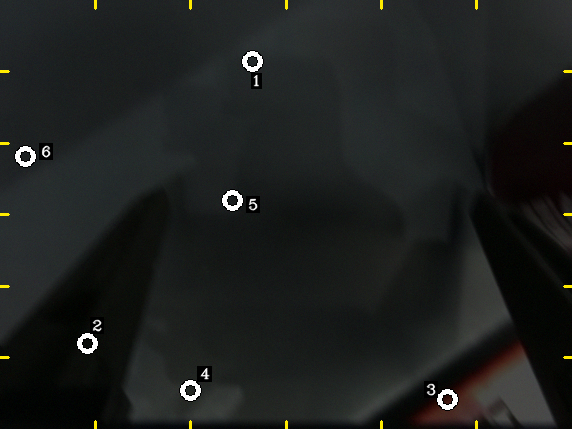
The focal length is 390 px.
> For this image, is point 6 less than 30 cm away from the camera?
Yes
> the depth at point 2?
7.6 cm
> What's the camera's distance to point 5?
14.5 cm
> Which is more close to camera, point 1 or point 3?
Point 3
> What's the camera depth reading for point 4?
13.4 cm
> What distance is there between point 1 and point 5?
5.6 cm
